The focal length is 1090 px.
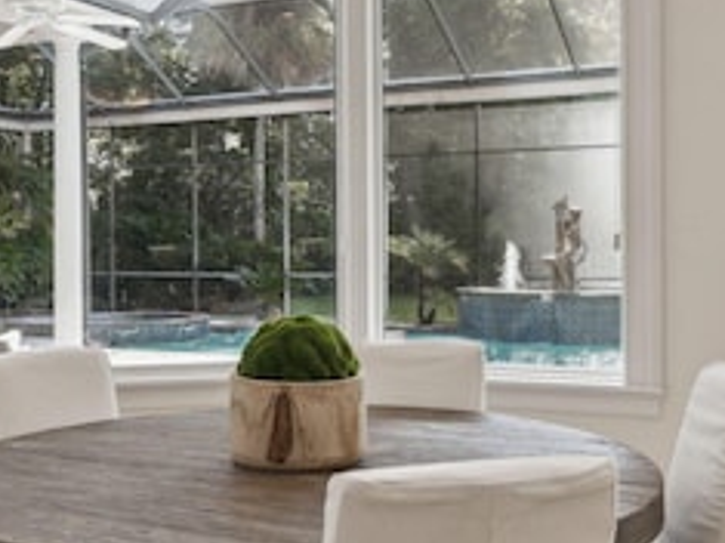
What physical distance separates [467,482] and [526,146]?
2919 mm

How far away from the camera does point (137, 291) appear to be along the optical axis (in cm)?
427

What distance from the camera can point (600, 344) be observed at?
12.9 ft

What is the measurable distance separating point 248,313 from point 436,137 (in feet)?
3.33

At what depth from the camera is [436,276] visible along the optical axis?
4212 millimetres

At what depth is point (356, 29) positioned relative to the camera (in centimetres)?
421

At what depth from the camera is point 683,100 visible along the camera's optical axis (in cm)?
355

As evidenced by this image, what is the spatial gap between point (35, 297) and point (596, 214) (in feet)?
6.86

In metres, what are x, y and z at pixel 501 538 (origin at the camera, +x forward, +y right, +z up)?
(1.32, 0.17, -0.32)

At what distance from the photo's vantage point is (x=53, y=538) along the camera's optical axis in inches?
62.8

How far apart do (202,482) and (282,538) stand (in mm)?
407

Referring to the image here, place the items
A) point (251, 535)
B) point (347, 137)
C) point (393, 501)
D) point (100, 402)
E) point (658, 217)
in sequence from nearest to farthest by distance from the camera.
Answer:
1. point (393, 501)
2. point (251, 535)
3. point (100, 402)
4. point (658, 217)
5. point (347, 137)

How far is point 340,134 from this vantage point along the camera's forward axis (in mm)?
4240

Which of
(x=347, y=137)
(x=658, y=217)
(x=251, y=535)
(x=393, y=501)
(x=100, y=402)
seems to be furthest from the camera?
(x=347, y=137)

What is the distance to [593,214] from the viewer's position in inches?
156

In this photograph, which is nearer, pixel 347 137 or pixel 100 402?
pixel 100 402

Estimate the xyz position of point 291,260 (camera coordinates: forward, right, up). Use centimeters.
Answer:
(430, -28, 4)

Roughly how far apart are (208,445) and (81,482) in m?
0.37

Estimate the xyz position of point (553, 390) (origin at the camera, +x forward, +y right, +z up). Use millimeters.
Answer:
(3788, 666, -414)

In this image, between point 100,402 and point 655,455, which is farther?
point 655,455

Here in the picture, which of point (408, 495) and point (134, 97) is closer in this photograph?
point (408, 495)

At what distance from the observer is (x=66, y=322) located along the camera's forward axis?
415 centimetres

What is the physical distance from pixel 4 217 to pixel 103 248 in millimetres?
450
